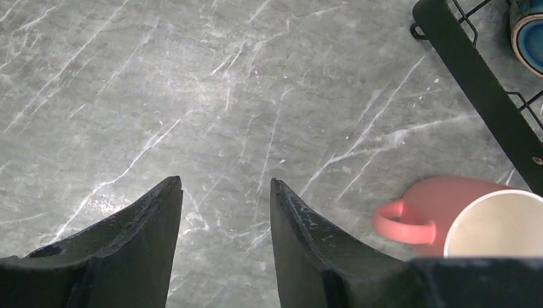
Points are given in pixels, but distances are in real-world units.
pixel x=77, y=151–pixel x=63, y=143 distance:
15 millimeters.
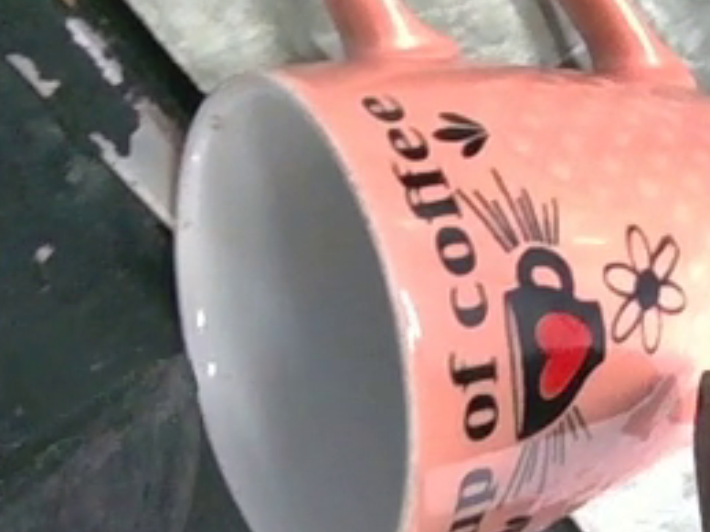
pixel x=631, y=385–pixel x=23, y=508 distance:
76 millimeters.
